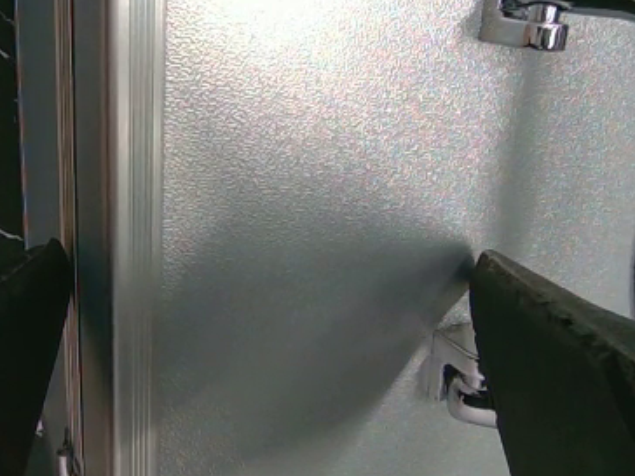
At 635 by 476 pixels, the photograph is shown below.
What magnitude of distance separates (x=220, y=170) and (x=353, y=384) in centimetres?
6.0

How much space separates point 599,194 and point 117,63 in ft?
0.407

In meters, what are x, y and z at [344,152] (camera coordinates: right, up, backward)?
(0.005, 0.016, -0.129)

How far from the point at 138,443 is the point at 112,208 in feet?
0.155

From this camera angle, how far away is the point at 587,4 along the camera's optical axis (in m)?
0.138

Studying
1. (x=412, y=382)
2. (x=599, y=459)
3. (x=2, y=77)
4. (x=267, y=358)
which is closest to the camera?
(x=599, y=459)

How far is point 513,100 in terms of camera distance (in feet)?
0.484

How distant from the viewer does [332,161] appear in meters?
0.129

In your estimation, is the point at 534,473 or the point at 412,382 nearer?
the point at 534,473

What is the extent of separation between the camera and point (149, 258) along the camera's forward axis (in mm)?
117

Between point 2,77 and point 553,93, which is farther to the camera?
point 2,77

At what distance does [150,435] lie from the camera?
0.131 meters

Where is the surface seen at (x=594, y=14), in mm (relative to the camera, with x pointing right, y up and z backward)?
(57, 46, -142)

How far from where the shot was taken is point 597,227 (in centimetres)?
17.7

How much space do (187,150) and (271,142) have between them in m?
0.016

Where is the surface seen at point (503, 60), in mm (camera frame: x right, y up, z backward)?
(39, 37, -142)

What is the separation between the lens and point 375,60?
0.413 feet

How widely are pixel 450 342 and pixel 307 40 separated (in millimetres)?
77

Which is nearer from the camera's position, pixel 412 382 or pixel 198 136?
pixel 198 136

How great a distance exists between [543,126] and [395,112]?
4.2cm

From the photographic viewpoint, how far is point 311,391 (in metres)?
0.147

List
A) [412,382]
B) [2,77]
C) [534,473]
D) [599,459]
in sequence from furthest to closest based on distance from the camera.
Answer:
[2,77], [412,382], [534,473], [599,459]

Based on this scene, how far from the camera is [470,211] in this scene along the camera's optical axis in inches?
5.99
